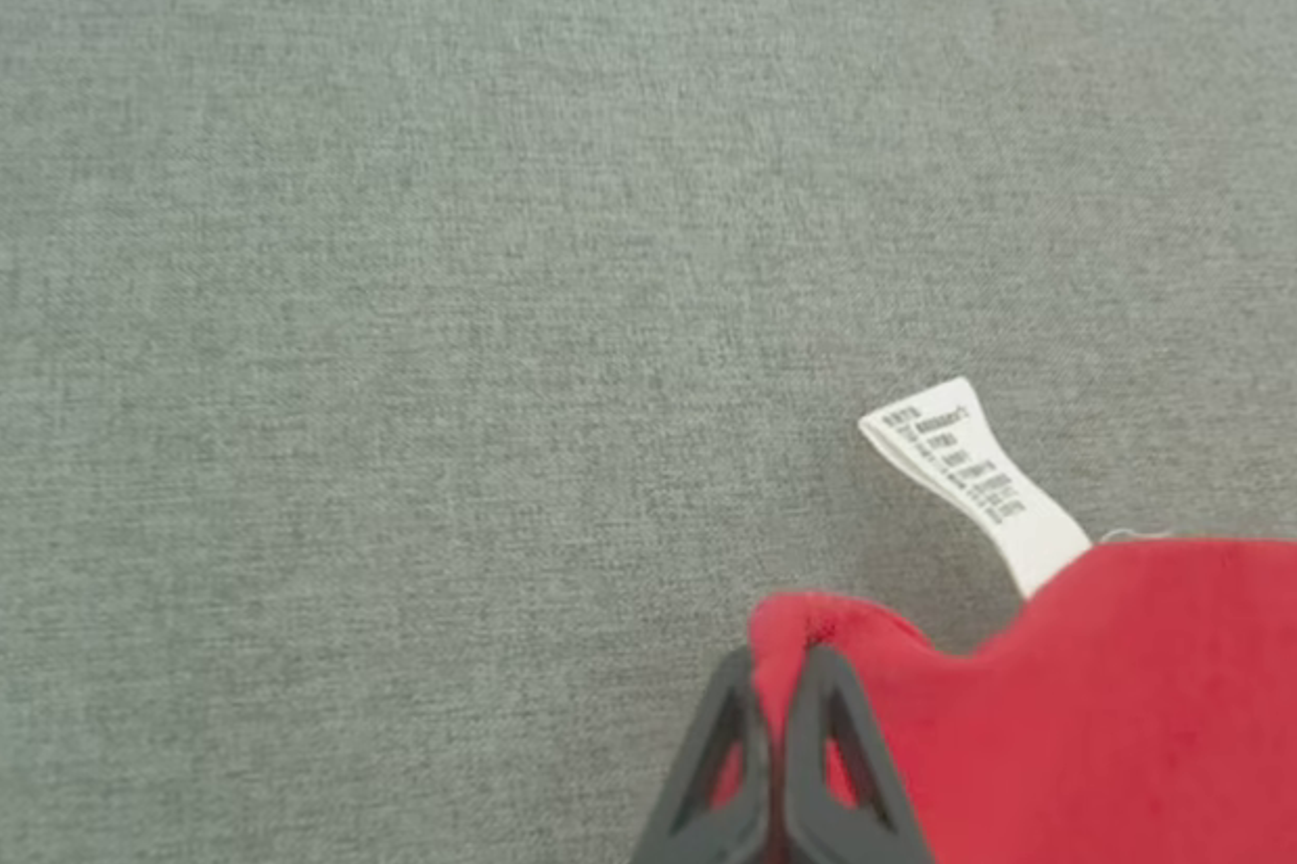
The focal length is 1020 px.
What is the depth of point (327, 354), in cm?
15.4
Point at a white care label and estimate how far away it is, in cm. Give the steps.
Location: (973, 484)
Opposite edges: (908, 398), (1052, 576)
Size in pixels = √((1052 - 908)² + (576 - 398)²) = 229 px
Real size ≈ 3.6 cm
Depth = focal length · real size / size in pixels = 1020 · 3.6 / 229 = 16.0 cm
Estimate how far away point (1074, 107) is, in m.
0.200
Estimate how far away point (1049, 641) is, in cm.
15.3
